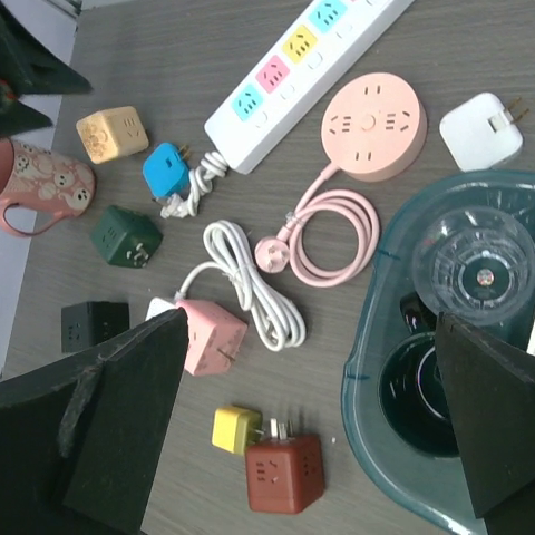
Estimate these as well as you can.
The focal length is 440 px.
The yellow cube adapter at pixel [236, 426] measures 0.051 metres across.
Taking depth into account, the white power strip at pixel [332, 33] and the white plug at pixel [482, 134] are 0.190 metres apart.
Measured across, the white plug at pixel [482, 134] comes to 0.075 metres.
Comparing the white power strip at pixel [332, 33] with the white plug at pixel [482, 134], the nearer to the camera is the white plug.
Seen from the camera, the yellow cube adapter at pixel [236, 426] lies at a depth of 0.448 metres.
